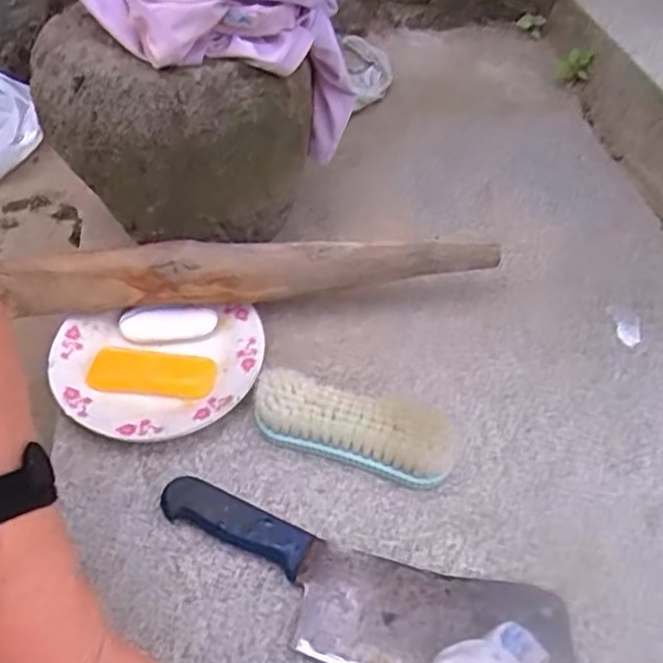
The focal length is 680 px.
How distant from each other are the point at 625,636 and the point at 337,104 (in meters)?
0.46

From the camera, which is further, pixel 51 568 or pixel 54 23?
pixel 54 23

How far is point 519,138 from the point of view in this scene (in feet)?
2.69

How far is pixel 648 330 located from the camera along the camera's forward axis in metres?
0.63

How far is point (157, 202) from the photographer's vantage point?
1.757 feet

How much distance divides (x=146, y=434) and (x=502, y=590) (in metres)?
0.27

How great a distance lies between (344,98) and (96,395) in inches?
13.23

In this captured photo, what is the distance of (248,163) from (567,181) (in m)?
0.40

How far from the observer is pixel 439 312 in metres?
0.64

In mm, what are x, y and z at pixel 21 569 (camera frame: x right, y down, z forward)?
(-145, 111, 317)

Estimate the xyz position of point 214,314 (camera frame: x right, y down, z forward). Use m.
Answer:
(-0.102, -0.015, 0.584)

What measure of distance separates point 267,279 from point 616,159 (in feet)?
1.55

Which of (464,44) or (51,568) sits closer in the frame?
(51,568)

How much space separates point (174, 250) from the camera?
559 millimetres

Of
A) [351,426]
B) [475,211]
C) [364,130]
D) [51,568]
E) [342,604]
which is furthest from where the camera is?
[364,130]

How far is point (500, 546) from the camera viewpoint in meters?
0.49

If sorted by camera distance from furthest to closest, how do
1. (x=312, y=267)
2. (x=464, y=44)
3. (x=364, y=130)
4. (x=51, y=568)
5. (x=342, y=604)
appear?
(x=464, y=44) → (x=364, y=130) → (x=312, y=267) → (x=342, y=604) → (x=51, y=568)

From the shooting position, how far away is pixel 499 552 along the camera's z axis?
48.8cm

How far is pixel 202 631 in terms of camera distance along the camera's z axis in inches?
17.46

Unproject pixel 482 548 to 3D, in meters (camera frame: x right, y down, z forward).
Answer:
(0.105, 0.151, 0.489)

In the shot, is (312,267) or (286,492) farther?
(312,267)

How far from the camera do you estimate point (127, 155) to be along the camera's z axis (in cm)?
49.9

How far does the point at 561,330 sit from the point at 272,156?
30.2 centimetres
